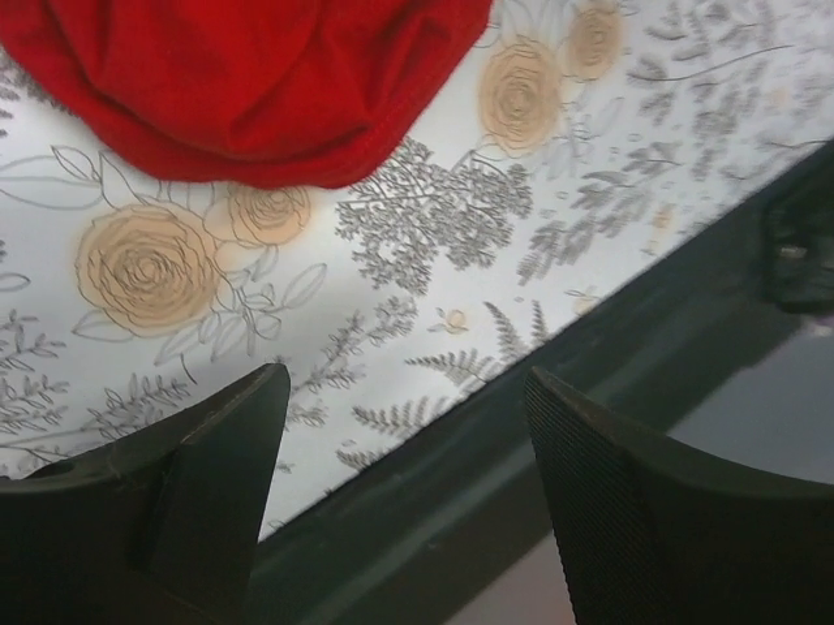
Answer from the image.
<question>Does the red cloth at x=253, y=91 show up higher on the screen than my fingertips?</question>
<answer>yes</answer>
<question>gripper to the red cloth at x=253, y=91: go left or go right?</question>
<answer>left</answer>
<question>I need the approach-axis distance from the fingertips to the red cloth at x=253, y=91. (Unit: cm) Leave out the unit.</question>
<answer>2.9</answer>
